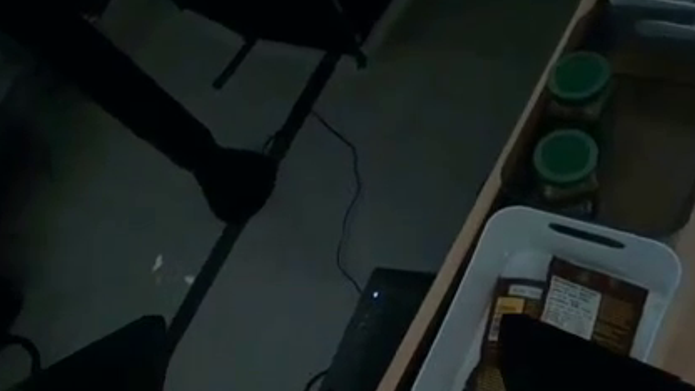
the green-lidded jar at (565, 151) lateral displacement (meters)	right 0.196
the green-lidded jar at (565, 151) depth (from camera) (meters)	0.409
